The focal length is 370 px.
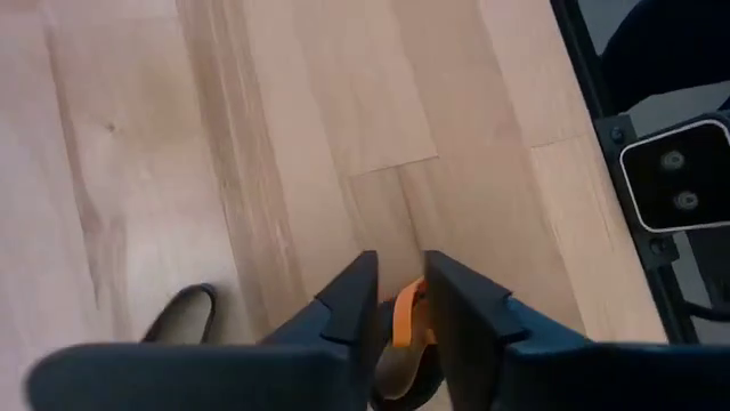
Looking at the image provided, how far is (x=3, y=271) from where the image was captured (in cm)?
12.2

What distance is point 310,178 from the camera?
0.498ft

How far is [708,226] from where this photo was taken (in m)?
0.153

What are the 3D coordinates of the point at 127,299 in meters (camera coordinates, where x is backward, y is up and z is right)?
(-0.128, -0.032, -0.085)

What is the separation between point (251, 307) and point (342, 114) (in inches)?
3.43

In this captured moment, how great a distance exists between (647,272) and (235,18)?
0.228 meters

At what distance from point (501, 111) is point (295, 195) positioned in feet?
0.354

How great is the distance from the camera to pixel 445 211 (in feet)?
0.536

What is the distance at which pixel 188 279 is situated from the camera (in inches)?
5.29

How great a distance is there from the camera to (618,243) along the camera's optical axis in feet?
0.599

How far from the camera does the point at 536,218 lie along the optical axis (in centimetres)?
17.4

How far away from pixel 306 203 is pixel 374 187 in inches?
1.17

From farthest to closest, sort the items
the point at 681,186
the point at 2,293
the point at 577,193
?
the point at 577,193
the point at 681,186
the point at 2,293

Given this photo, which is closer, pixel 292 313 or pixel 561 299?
pixel 292 313

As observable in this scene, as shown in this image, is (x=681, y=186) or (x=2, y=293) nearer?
(x=2, y=293)

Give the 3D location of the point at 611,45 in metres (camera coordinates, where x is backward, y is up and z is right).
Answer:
(-0.203, 0.091, 0.136)

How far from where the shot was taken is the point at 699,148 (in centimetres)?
15.0

